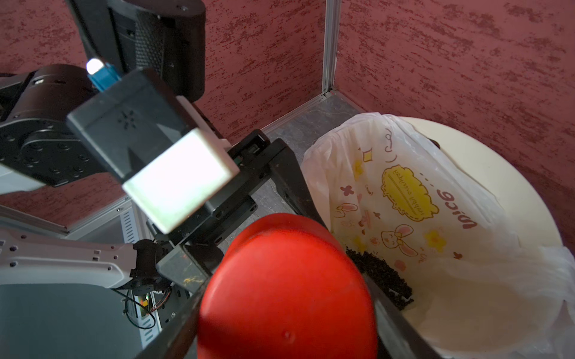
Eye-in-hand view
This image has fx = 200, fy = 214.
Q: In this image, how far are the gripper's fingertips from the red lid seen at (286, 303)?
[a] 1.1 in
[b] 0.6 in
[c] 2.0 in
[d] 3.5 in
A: a
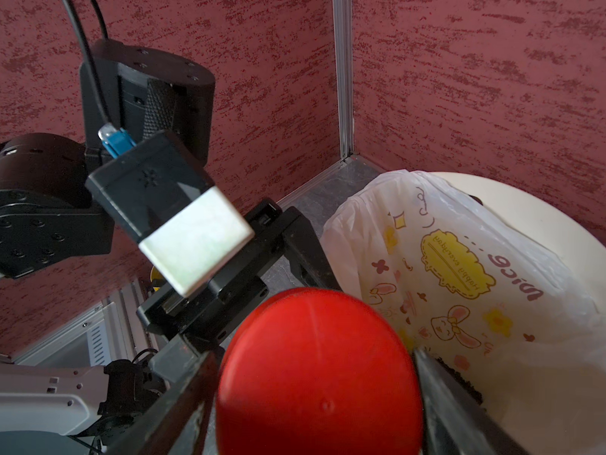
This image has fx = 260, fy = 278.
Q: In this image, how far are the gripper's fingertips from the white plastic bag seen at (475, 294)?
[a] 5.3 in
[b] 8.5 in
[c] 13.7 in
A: c
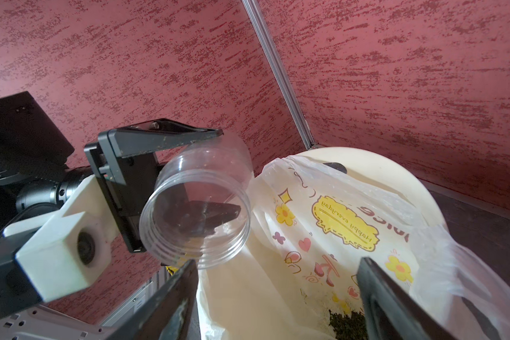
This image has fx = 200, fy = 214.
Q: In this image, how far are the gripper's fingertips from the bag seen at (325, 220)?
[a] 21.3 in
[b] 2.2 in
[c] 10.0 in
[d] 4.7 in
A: c
